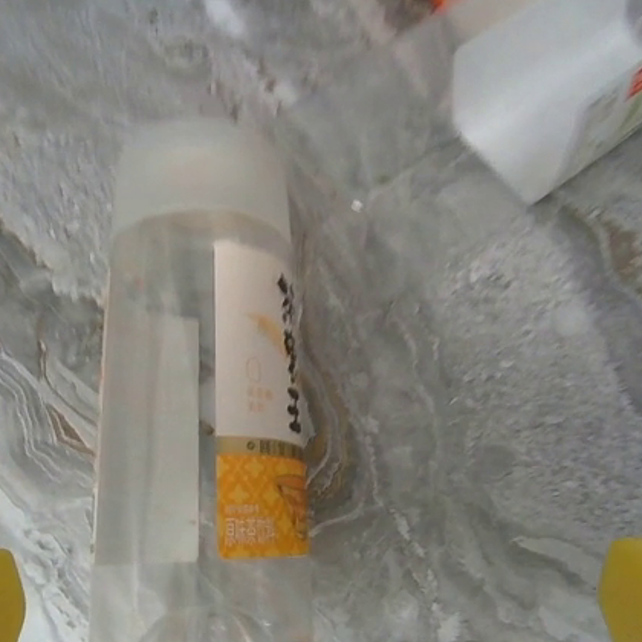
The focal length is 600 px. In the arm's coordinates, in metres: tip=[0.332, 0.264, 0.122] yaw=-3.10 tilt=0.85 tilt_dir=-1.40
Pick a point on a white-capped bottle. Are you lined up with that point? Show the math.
White-capped bottle: at (202, 590)
Going straight down, the gripper lands at: (358, 583)
Offset right in the picture ≈ -0.032 m
Offset up in the picture ≈ -0.003 m
Picture right, in the arm's axes = (cos(yaw), sin(yaw)) = (cos(-3.10), sin(-3.10)) = (-0.999, -0.042)
Picture up, in the arm's axes = (-sin(yaw), cos(yaw)) = (0.042, -0.999)
Move = offset right × picture right + offset up × picture up = -0.032 × (-0.999, -0.042) + (-0.003) × (0.042, -0.999) = (0.032, 0.004) m
Target = tip + move = (0.332, 0.264) + (0.032, 0.004) = (0.364, 0.268) m
Length of the move = √(0.032² + 0.004²) = 0.032 m
Lined up (within 0.02 m)? 0.032 ≥ 0.02, so no
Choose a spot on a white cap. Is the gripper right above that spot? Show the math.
White cap: at (182, 165)
Going straight down, the gripper lands at: (358, 583)
Offset right in the picture ≈ -0.043 m
Offset up in the picture ≈ 0.117 m
Picture right, in the arm's axes = (cos(yaw), sin(yaw)) = (cos(-3.10), sin(-3.10)) = (-0.999, -0.042)
Picture up, in the arm's axes = (-sin(yaw), cos(yaw)) = (0.042, -0.999)
Move = offset right × picture right + offset up × picture up = -0.043 × (-0.999, -0.042) + 0.117 × (0.042, -0.999) = (0.048, -0.115) m
Target = tip + move = (0.332, 0.264) + (0.048, -0.115) = (0.380, 0.149) m
Length of the move = √(0.048² + (-0.115)²) = 0.125 m
Lined up (within 0.02 m)? 0.125 ≥ 0.02, so no
